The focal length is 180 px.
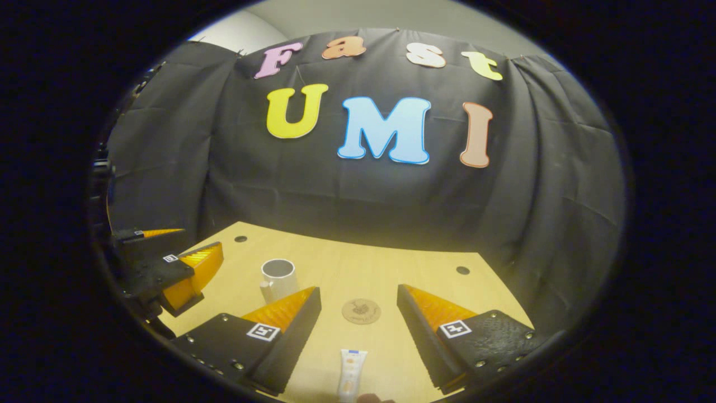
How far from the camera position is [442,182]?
62.8cm

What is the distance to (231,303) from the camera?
0.28 metres

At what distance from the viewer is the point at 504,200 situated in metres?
0.58

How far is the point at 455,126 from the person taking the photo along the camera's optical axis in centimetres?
56.9

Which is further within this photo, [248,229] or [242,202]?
[242,202]

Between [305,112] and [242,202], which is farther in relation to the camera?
[242,202]

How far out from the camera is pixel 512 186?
0.56 metres

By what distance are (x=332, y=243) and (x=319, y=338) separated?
0.44 m

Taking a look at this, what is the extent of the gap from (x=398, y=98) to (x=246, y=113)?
76.2 cm

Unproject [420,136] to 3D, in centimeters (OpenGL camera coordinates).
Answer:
(23.4, 29.8, -60.1)

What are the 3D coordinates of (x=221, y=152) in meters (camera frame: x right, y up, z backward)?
(-0.777, 0.349, -0.757)

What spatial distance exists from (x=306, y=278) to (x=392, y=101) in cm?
77.7

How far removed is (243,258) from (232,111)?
890 millimetres

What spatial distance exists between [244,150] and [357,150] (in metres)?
0.59

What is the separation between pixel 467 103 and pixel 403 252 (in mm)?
748

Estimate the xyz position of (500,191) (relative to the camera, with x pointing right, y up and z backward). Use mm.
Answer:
(600, 72, -582)

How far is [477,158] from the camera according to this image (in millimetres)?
574

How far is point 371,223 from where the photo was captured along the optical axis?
0.74 meters

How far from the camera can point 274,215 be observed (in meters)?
0.82

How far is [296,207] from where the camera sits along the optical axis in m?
0.80

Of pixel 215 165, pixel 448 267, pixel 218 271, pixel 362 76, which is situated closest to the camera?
pixel 218 271

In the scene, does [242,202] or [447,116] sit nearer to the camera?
[447,116]

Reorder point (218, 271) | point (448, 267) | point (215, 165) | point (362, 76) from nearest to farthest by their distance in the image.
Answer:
point (218, 271)
point (448, 267)
point (362, 76)
point (215, 165)
